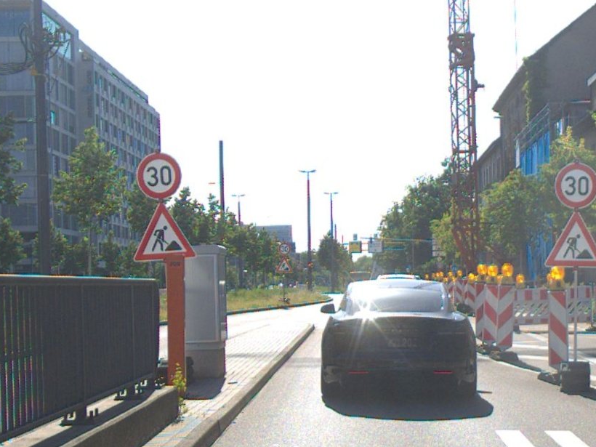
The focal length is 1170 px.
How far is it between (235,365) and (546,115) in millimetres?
47512

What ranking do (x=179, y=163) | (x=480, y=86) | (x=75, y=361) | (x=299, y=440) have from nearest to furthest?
(x=75, y=361) → (x=299, y=440) → (x=179, y=163) → (x=480, y=86)

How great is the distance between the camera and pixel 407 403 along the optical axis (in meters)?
14.0

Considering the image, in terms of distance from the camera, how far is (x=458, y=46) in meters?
62.6

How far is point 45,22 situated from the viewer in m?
34.2

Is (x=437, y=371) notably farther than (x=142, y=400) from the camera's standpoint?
Yes

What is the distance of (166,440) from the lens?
9905mm

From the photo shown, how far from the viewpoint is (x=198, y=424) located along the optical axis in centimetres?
1087

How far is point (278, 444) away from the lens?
10690 mm

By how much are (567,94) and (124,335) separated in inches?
2749

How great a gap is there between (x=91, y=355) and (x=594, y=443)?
15.5 feet

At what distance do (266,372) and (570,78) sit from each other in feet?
208

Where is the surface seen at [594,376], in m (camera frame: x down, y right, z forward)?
(2.14, 4.36, 16.93)

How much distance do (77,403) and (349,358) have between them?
6.03 metres

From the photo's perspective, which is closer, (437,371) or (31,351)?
(31,351)

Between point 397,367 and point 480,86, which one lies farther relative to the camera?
point 480,86

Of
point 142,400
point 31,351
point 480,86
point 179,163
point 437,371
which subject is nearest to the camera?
point 31,351

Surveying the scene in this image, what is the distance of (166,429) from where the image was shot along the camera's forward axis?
10.5 meters

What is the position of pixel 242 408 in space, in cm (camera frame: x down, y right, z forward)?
(195, -62, 1306)

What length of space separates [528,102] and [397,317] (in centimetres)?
6524

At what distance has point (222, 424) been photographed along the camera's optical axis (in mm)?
11313

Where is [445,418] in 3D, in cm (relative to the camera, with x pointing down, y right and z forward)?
(199, 158, 1246)

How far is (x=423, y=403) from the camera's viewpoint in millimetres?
14006
